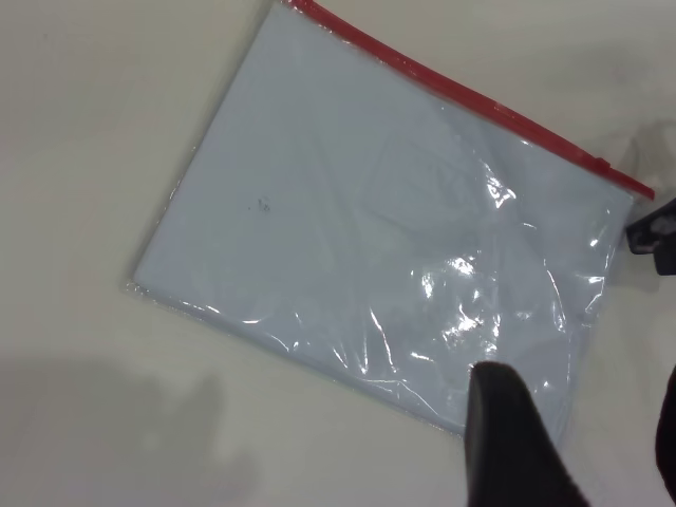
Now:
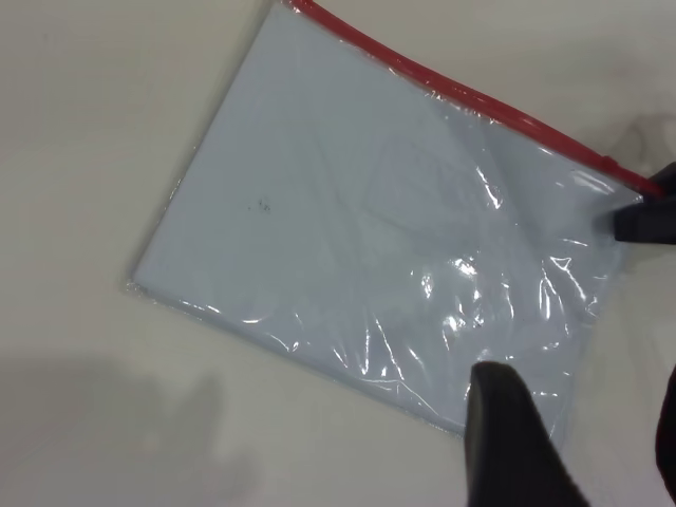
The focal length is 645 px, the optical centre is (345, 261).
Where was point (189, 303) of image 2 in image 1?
[189, 304]
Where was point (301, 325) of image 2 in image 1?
[300, 325]
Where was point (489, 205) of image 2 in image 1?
[489, 205]
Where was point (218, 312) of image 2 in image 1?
[218, 312]
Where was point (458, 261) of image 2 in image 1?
[458, 261]
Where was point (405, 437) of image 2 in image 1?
[405, 438]
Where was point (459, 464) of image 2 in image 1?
[460, 464]
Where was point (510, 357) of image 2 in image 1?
[510, 357]
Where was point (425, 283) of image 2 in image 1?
[425, 283]
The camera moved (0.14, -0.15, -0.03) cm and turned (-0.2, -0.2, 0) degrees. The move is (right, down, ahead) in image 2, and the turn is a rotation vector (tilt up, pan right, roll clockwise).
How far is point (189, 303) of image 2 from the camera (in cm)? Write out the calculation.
In image 1: (189, 304)
Lens distortion: small
Without the rotation = (189, 304) rotated by (0.2, 0.2, 0) degrees = (191, 302)
Disparity in x = 191 - 189 = 2 px, too small to triangulate
Estimated depth: about 39.1 cm
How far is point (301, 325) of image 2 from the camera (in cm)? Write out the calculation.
In image 1: (300, 325)
Lens distortion: small
Without the rotation = (300, 325) rotated by (0.2, 0.2, 0) degrees = (302, 323)
Disparity in y = 323 - 325 = -2 px, too small to triangulate
Estimated depth: about 41.3 cm
